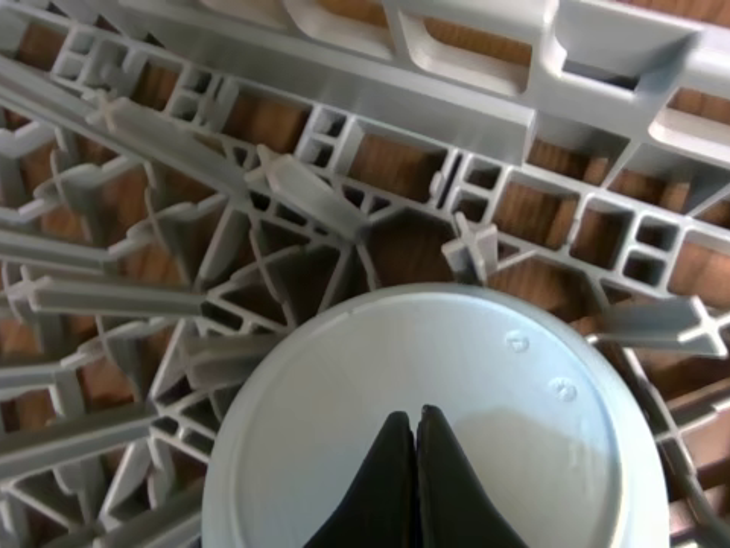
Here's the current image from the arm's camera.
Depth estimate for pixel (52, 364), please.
Roughly 8.7 inches from the viewpoint.

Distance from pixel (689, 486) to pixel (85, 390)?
About 9.8 inches, straight-line.

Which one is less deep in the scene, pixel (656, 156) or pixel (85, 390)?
Pixel (656, 156) is the nearer one.

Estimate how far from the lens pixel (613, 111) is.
About 5.0 inches.

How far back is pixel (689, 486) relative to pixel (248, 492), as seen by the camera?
Estimated 1.9 inches.

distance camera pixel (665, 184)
7.2 inches.

